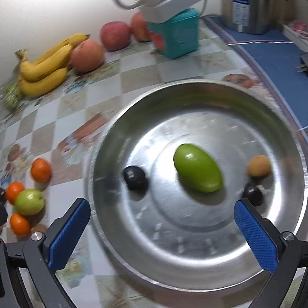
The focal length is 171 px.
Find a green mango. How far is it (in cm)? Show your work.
Location: (197, 168)
Opposite edges: (189, 143), (206, 194)
Span in the image = sqrt((206 - 189)^2 + (194 - 143)^2) = 54 px
True span: about 5.2 cm
Depth = focal length * true span / span in the image = 171 * 5.2 / 54 = 16.5 cm
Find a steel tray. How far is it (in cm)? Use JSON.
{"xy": [217, 254], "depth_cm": 13.9}
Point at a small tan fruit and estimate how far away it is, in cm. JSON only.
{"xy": [259, 166], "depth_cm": 15.4}
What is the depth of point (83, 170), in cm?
21.1
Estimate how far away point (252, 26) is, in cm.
28.4
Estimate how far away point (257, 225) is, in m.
0.073
